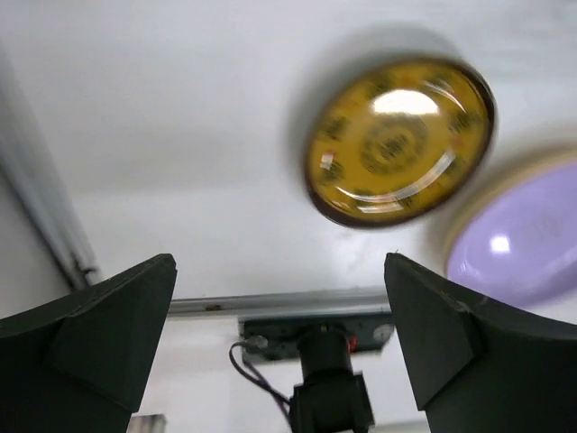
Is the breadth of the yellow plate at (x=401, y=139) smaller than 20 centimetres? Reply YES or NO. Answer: YES.
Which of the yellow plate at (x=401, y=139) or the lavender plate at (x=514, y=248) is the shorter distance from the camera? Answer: The yellow plate.
